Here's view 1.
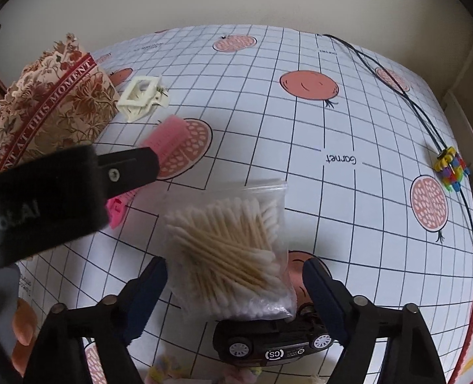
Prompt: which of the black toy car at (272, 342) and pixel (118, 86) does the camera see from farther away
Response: Pixel (118, 86).

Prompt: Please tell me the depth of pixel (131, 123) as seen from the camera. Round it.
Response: 0.20 m.

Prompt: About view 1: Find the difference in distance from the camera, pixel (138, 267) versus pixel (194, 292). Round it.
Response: 0.03 m.

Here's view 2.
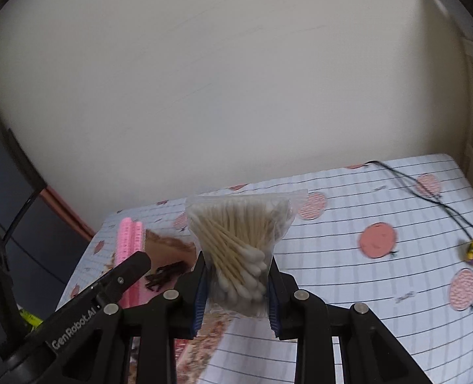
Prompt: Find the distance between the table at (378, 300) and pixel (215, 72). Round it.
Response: 0.49 m.

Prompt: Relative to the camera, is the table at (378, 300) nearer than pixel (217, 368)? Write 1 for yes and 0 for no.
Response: 1

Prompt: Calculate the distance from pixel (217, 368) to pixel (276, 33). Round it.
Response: 0.58 m.

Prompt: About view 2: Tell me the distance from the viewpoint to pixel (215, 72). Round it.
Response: 0.37 m.

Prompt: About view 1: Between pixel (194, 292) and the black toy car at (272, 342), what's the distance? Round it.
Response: 0.05 m.

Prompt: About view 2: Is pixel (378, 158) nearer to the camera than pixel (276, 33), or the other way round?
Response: Pixel (276, 33).

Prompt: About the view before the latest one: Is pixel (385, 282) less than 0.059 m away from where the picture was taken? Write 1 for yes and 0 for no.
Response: 0

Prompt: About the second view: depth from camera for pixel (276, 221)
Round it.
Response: 0.10 m.

